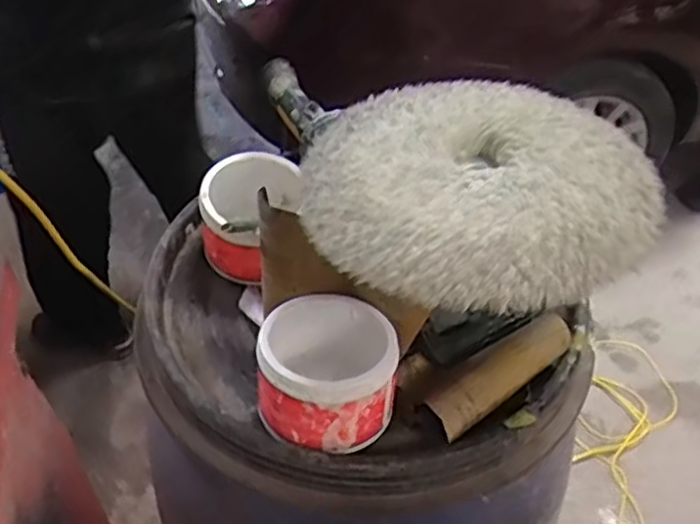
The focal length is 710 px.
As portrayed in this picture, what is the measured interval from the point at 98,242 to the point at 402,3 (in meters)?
0.783

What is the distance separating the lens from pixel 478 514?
0.575 m

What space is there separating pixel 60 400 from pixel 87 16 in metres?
0.904

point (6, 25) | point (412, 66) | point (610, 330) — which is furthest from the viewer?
point (610, 330)

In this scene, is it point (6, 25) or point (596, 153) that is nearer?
point (596, 153)

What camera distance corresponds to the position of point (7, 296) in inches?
23.13

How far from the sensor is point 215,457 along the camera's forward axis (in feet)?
1.834

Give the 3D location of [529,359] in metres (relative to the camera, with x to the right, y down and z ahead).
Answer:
(0.144, 0.078, 0.570)

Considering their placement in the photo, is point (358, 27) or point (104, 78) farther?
point (358, 27)

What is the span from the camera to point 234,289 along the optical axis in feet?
2.180

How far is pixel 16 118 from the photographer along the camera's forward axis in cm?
116.8

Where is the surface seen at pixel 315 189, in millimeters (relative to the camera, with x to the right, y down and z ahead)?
(-25, -52, 504)

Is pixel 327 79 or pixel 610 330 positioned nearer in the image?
pixel 327 79

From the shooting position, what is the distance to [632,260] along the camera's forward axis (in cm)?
44.6

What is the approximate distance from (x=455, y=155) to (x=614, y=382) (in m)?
1.242

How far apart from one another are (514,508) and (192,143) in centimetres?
102.1

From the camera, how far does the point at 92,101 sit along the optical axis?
118.7cm

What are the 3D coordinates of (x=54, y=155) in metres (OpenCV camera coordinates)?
(-0.506, -0.182, 1.219)

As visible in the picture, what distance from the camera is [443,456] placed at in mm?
527

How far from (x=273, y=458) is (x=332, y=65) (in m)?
0.916

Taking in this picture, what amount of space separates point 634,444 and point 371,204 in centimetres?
126.5

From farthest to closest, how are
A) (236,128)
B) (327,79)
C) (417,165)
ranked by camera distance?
(236,128)
(327,79)
(417,165)

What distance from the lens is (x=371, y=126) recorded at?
0.531 metres
